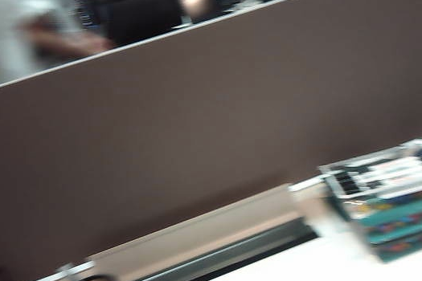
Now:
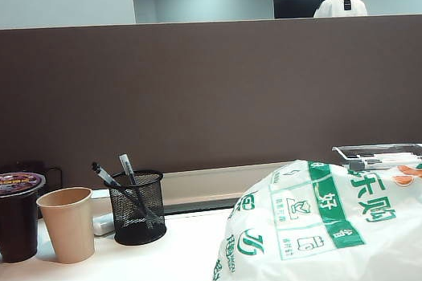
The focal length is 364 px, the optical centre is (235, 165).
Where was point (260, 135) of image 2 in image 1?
[233, 165]
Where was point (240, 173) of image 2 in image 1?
[220, 218]
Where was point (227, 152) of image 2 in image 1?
[199, 193]
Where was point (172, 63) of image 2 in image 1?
[99, 114]
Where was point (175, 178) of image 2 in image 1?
[144, 243]
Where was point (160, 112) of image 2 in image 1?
[103, 173]
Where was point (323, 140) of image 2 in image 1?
[309, 149]
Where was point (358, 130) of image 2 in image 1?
[348, 128]
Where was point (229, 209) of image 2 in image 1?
[215, 278]
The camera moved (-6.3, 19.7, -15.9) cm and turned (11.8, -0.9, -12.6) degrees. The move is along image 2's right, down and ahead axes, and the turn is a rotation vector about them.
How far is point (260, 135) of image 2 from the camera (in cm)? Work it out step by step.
Match in image 1: (233, 165)
Lens distortion: small
Corrected for the turn = (233, 165) rotated by (-11.8, 0.9, 12.6) degrees = (230, 241)
Parallax in y = 241 - 135 = 106 px
Pixels from centre = 241 - 165 = 76 px
Depth = (focal length * move down - pixels from centre * move ahead) / parallax = (364 * 19.7 - 76 * (-15.9)) / 106 = (7170.8 - (-1208.4)) / 106 = 8379.2 / 106 = 79.0 cm
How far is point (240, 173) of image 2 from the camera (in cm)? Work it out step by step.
Match in image 1: (220, 218)
Lens distortion: small
Corrected for the turn = (220, 218) rotated by (-11.8, 0.9, 12.6) degrees = (205, 293)
Parallax in y = 293 - 173 = 120 px
Pixels from centre = 293 - 165 = 128 px
Depth = (focal length * move down - pixels from centre * move ahead) / parallax = (364 * 19.7 - 128 * (-15.9)) / 120 = (7170.8 - (-2035.2)) / 120 = 9206 / 120 = 76.7 cm
